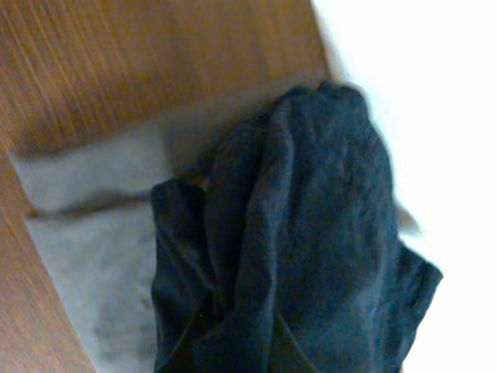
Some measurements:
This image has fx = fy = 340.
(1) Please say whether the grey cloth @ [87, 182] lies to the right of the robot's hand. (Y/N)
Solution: N
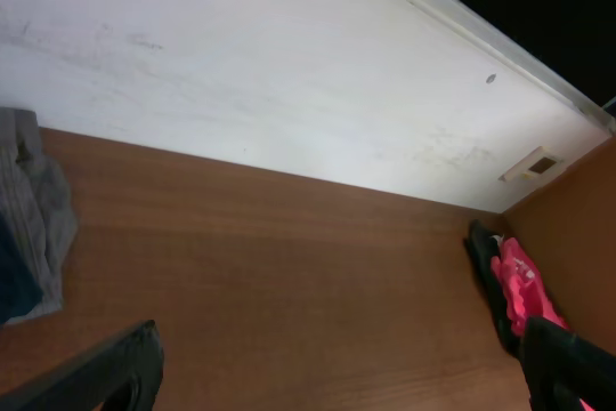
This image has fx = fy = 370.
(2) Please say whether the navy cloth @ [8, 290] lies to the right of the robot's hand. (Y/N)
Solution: N
